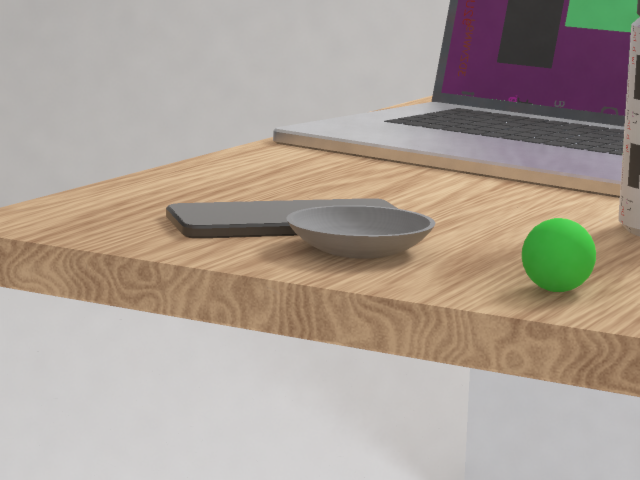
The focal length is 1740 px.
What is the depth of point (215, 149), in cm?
416.6
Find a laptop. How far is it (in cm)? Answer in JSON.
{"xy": [508, 98], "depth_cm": 152.2}
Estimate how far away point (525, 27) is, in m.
1.518
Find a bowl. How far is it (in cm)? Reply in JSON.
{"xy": [360, 225], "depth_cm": 105.3}
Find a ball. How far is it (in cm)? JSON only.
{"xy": [558, 255], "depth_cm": 91.8}
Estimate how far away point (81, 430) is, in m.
2.812
